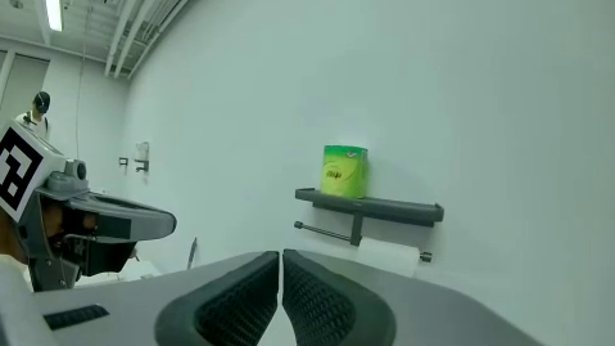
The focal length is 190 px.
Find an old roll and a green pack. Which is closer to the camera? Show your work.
Old roll: pixel (388, 257), depth ≈ 28.2 cm
Green pack: pixel (343, 170), depth ≈ 36.2 cm
Comparison: 28.2 < 36.2
Answer: old roll
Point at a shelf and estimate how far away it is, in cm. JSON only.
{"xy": [369, 206], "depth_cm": 31.8}
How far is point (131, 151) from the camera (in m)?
2.085
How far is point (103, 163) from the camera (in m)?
2.594
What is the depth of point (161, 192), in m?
1.227
